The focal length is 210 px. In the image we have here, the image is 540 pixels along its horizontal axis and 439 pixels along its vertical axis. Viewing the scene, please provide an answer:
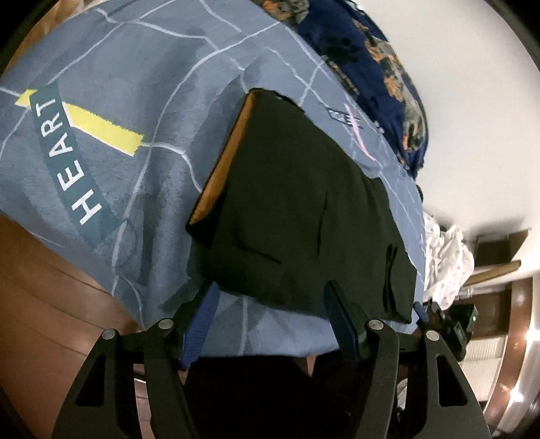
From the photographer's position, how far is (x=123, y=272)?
97mm

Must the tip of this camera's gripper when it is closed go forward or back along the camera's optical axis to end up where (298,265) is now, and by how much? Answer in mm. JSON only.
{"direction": "forward", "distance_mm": 32}

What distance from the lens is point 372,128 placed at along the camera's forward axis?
1.387 feet

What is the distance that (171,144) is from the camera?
0.11 m

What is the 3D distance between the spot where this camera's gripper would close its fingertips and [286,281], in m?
0.02

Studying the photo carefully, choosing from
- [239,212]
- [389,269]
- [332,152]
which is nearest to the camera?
[239,212]

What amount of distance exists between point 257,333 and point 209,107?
0.535 ft

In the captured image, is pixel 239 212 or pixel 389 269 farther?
pixel 389 269

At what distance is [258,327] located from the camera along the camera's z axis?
13.4 centimetres

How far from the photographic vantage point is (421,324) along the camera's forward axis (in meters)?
0.33

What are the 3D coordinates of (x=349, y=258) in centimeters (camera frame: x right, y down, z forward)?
(9.0, 3.5, 22.4)

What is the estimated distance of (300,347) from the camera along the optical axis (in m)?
0.15

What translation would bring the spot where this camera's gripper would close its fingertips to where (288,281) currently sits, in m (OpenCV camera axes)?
(0.014, 0.005, 0.022)

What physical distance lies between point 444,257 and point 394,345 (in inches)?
55.54

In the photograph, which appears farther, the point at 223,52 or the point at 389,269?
the point at 389,269

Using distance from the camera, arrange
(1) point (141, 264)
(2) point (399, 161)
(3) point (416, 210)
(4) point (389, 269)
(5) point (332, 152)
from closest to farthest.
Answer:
(1) point (141, 264) < (5) point (332, 152) < (4) point (389, 269) < (2) point (399, 161) < (3) point (416, 210)

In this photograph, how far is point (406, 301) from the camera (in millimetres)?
401

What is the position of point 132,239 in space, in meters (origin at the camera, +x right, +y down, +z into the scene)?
(-0.082, 0.007, 0.103)

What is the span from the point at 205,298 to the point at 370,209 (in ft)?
0.85

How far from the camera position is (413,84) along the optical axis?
413 millimetres

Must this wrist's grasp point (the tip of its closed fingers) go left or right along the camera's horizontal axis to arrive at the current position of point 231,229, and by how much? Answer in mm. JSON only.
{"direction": "left", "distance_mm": 25}

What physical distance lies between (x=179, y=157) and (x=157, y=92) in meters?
0.07

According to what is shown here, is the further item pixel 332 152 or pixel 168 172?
pixel 332 152

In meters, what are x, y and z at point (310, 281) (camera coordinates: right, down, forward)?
(0.034, 0.045, 0.171)

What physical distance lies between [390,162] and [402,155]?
14.2 cm

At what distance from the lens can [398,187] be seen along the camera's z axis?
1.614 feet
